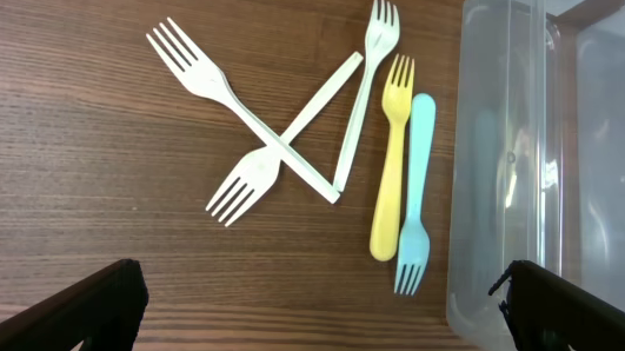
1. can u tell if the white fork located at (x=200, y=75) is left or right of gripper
Left.
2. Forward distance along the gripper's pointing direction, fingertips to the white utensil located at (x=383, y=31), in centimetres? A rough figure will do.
24 cm.
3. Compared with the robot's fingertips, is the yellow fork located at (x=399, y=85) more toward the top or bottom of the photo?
Top.
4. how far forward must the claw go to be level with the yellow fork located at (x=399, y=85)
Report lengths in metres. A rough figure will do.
0.23 m.
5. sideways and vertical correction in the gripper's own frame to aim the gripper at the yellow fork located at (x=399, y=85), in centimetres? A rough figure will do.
Right: 6 cm, down: 2 cm.
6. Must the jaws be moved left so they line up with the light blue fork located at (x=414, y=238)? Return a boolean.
False
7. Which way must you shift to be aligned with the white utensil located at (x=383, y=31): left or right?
Right.
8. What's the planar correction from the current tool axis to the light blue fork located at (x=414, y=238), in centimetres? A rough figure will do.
Right: 7 cm, down: 12 cm.
